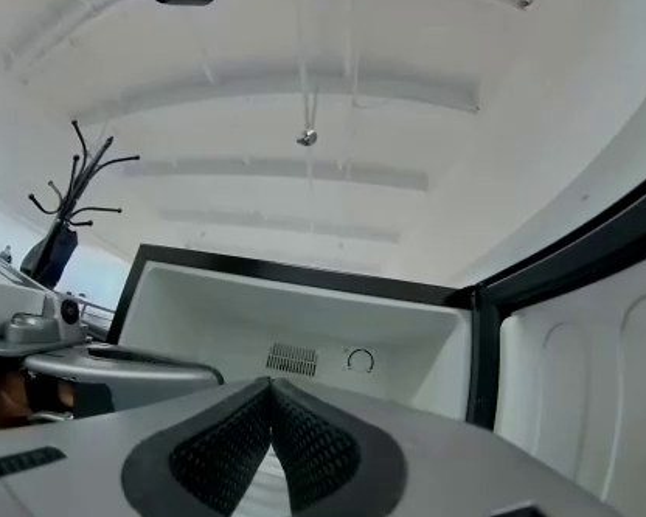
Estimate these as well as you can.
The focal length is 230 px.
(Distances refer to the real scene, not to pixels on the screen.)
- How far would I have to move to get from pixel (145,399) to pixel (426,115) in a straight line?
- Just about 3.62 m.
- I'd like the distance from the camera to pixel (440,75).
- The camera is 2.30 m from pixel (440,75).
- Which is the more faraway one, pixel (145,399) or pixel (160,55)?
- Pixel (160,55), by depth.
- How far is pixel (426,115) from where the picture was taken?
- Maybe 2.78 m.
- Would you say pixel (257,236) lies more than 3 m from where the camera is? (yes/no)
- Yes.
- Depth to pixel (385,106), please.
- Its depth is about 2.74 m.
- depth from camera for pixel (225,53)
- Somewhere near 2.13 m.
